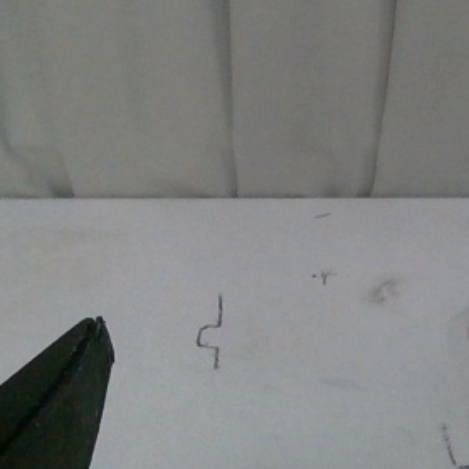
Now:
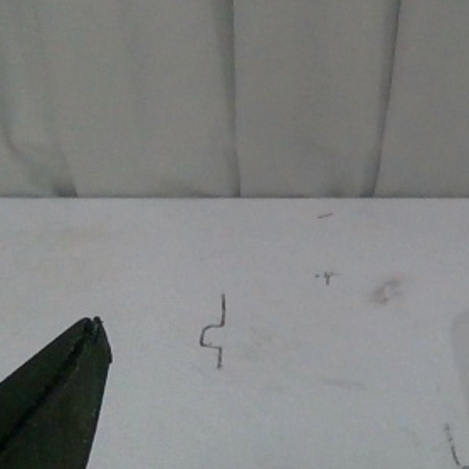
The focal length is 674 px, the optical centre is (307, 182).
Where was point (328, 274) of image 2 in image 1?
[325, 274]
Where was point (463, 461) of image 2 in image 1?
[459, 460]
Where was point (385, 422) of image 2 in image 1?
[382, 422]
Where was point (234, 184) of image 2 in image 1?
[231, 184]
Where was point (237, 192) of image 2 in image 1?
[235, 192]
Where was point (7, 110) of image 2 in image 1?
[4, 111]
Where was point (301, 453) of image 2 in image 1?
[298, 453]
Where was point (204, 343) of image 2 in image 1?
[201, 344]
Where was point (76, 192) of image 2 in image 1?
[73, 193]
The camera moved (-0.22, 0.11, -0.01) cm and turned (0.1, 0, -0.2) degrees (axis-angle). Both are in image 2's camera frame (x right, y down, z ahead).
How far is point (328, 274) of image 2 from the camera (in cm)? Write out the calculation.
Match in image 1: (325, 274)
Lens distortion: small
Corrected for the turn = (325, 274) rotated by (-0.1, 0, 0.2) degrees = (325, 275)
Shift in x = 325 − 328 = -3 px, too small to triangulate
Depth by eye ≈ 51.4 cm
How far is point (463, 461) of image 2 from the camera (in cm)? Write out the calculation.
Match in image 1: (459, 460)
Lens distortion: small
Corrected for the turn = (459, 460) rotated by (-0.1, 0, 0.2) degrees = (458, 462)
Shift in x = 458 − 463 = -5 px, too small to triangulate
Depth by eye ≈ 37.6 cm
